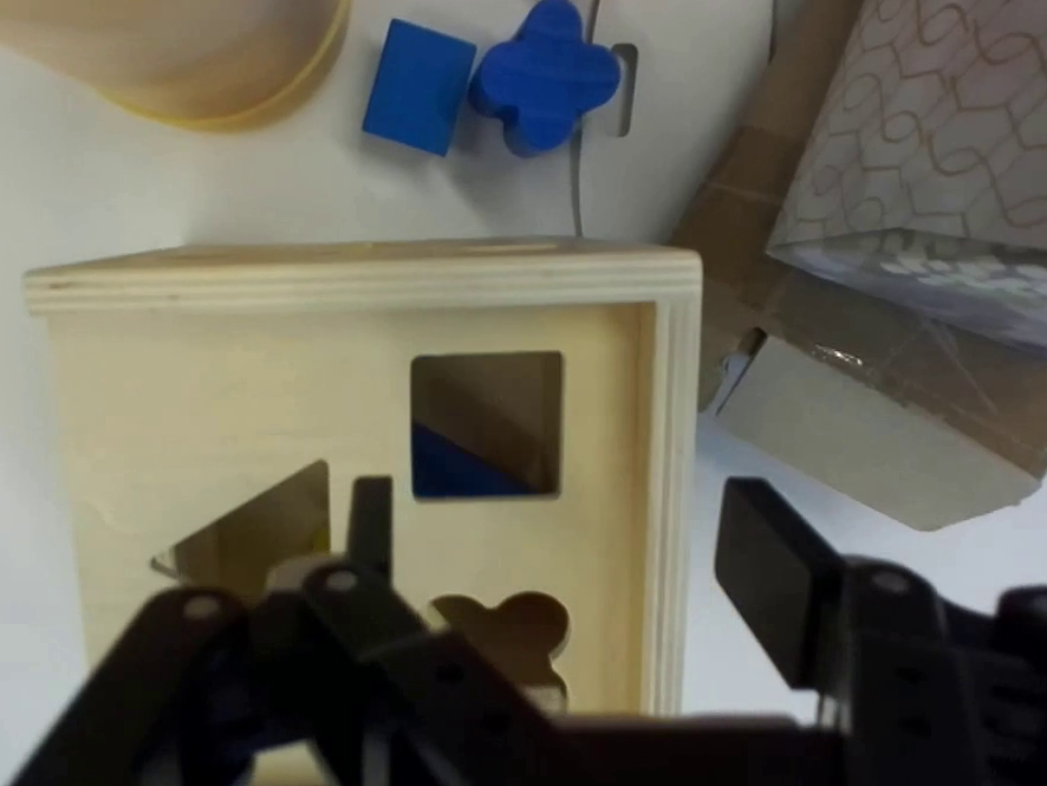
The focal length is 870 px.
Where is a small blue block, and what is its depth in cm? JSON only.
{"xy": [428, 57], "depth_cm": 28.1}
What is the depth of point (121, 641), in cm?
10.8
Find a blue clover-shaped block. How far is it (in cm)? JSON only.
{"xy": [548, 75], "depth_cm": 26.4}
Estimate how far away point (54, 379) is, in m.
0.185
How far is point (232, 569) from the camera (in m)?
0.203
